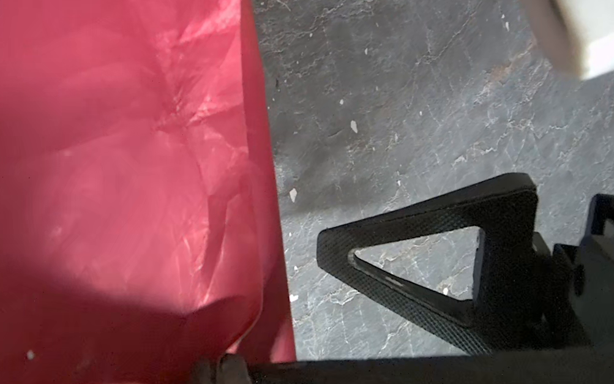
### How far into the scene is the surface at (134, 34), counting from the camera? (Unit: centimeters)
roughly 7.1 cm

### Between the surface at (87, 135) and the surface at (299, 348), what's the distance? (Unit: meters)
roughly 0.172 m

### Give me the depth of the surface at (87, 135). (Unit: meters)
roughly 0.068 m

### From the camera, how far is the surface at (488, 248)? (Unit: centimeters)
roughly 16.6 cm

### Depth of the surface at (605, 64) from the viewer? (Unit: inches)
roughly 3.8 in

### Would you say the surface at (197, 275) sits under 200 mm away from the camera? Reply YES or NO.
YES

